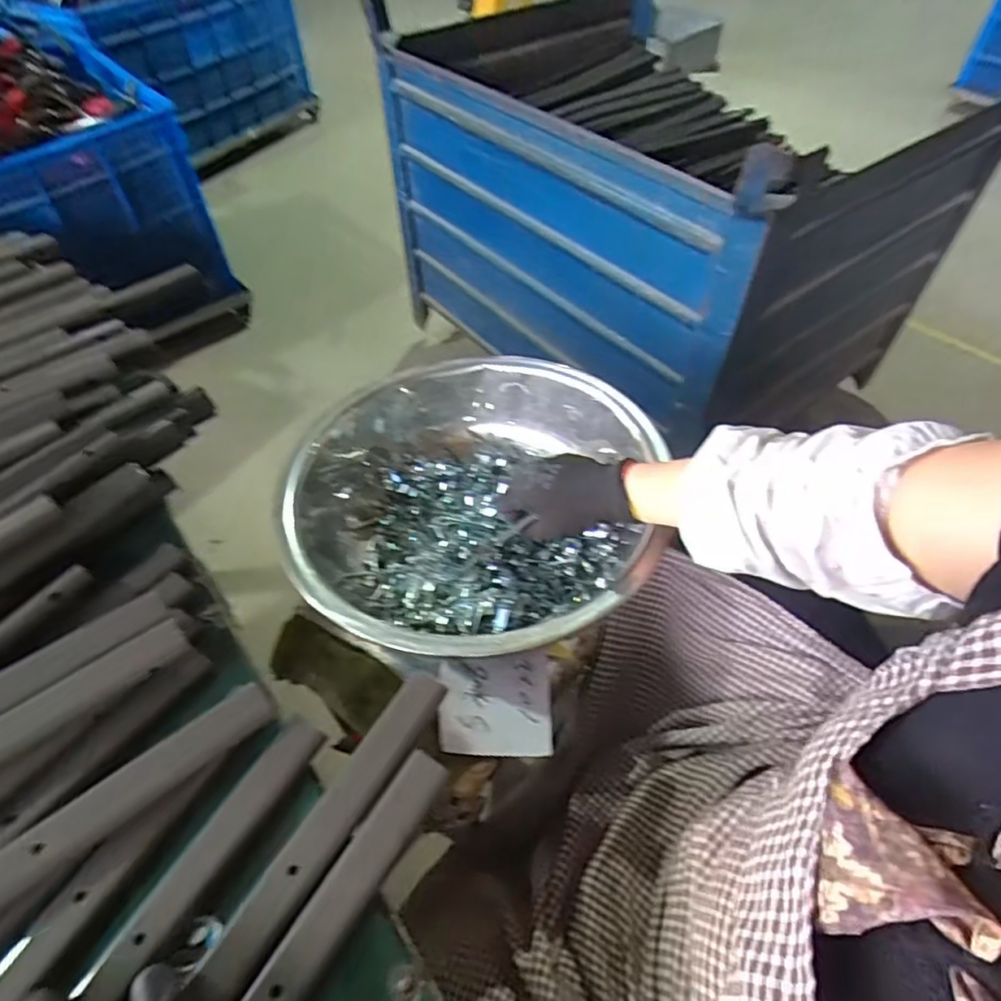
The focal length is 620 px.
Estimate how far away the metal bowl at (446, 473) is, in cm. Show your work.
Edges: (280, 532), (670, 534)
Physical size ≈ 40.9 cm
Size in pixels = √((670 − 280)² + (534 − 532)²) = 390 px
Depth = focal length × physical size ÷ size in pixels = 620 × 40.9 ÷ 390 = 65.0 cm
